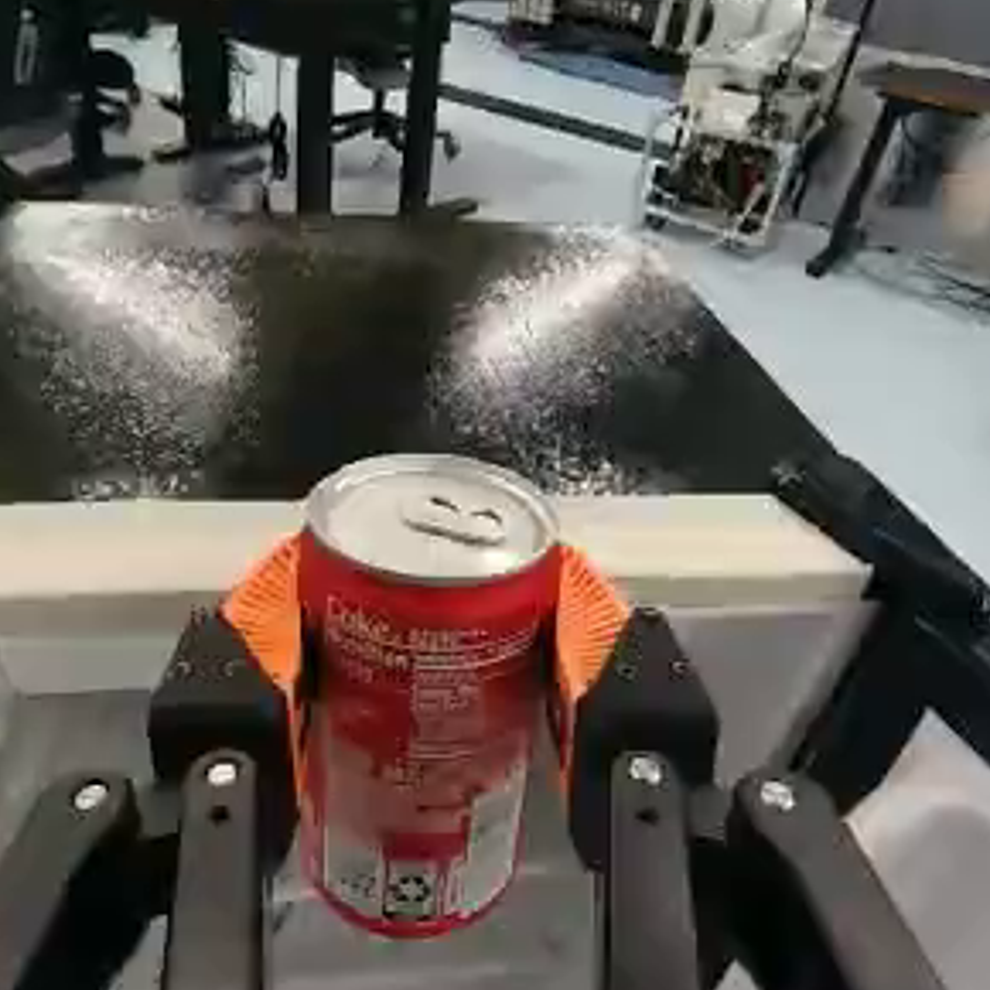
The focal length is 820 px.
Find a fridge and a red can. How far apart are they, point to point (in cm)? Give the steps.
Fridge: pixel (326, 353), depth ~ 46.0 cm
Red can: pixel (428, 735), depth ~ 17.4 cm
Gap in the image plane ~ 12.7 cm
Depth gap = 46.0 - 17.4 = 28.6 cm
Distance = sqrt(gap in the image plane**2 + depth gap**2) = sqrt(12.7**2 + 28.6**2) = 31.3 cm
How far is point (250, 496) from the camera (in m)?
0.348
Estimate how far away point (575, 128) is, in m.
4.129
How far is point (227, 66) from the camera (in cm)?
345.8
